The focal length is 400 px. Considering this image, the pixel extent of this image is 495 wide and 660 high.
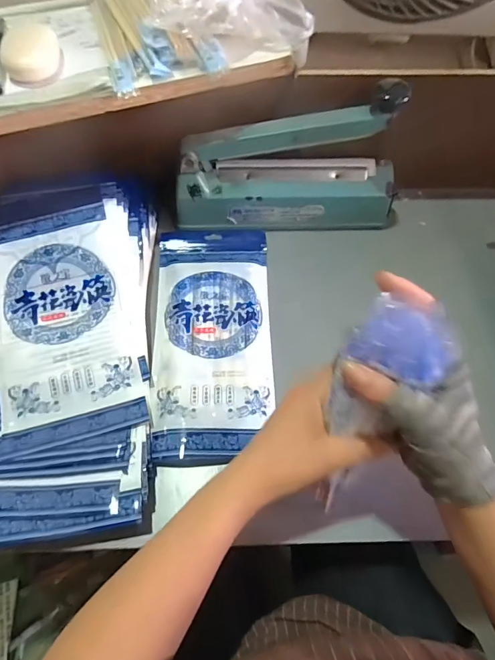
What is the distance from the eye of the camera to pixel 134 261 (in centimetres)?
50.1

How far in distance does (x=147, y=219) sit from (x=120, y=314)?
170 mm

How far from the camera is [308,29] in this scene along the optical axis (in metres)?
0.457

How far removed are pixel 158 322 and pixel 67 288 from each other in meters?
0.113

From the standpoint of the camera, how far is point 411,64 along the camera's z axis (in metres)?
0.581

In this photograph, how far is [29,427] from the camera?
42.3 centimetres

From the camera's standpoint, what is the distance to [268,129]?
19.86 inches

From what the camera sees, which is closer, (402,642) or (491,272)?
(402,642)

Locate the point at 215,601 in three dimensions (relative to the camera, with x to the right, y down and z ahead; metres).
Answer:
(-0.039, 0.333, 0.496)

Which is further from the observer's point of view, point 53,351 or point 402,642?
point 53,351

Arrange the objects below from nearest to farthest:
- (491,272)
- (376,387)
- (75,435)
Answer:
(376,387) < (75,435) < (491,272)

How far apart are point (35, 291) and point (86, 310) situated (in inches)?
2.76

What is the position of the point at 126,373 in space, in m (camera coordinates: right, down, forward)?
(-0.133, 0.048, 0.446)

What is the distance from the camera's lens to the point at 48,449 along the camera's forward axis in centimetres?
41.1

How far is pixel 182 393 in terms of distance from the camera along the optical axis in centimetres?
44.3

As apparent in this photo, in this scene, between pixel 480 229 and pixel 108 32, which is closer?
pixel 108 32

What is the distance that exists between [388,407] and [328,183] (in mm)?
384

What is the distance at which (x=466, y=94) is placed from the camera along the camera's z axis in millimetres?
601

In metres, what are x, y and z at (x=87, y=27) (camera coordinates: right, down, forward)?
(-0.192, -0.364, 0.486)

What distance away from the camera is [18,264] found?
0.480 meters

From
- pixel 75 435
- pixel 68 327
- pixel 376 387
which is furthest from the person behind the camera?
pixel 68 327

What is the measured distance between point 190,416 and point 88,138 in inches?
19.62

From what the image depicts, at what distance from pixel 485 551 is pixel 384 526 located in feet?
0.419
